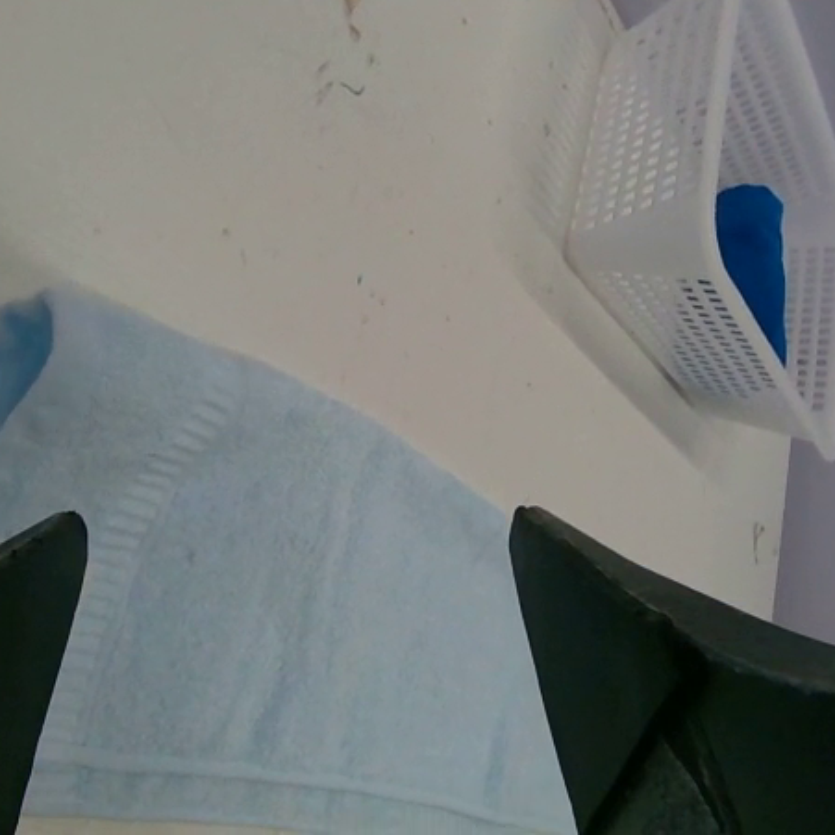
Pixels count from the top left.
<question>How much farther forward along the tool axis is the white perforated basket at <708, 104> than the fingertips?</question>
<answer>approx. 30.7 cm</answer>
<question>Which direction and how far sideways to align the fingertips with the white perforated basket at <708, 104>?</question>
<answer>right 21.7 cm</answer>
